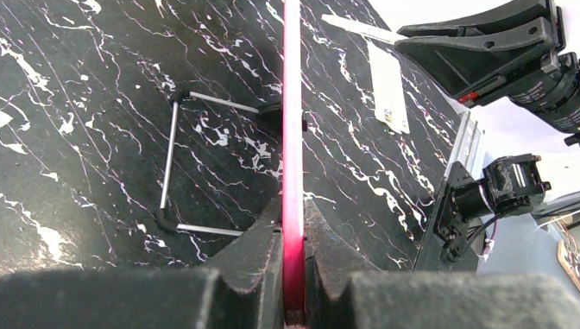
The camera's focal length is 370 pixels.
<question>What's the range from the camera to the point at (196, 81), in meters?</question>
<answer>~0.428 meters</answer>
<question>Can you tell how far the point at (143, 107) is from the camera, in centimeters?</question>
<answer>~37.8 centimeters</answer>
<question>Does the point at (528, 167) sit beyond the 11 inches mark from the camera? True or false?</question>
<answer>True</answer>
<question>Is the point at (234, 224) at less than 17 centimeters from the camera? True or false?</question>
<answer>False</answer>
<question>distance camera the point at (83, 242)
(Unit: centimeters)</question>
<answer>~30.2 centimeters</answer>
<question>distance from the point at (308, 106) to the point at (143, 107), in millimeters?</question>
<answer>~232 millimeters</answer>
